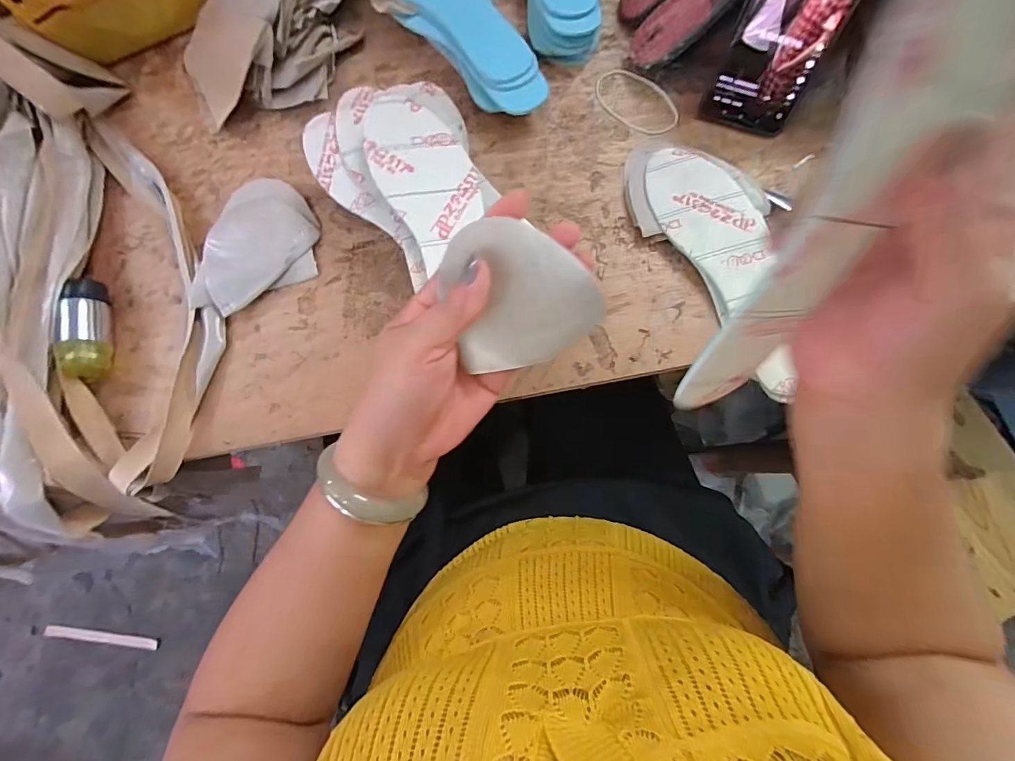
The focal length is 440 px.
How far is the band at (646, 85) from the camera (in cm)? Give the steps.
Edge pixels: (598, 77), (674, 128)
Physical span ≈ 8.8 cm
Span in the image = √((674 − 598)² + (128 − 77)²) = 92 px
Depth = focal length × physical span ÷ span in the image = 440 × 8.8 ÷ 92 = 42.1 cm
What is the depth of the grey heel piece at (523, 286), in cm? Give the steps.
Edge pixels: (439, 296), (603, 296)
Physical span ≈ 9.0 cm
Span in the image = 603 − 439 = 164 px
Depth = focal length × physical span ÷ span in the image = 440 × 9.0 ÷ 164 = 24.1 cm
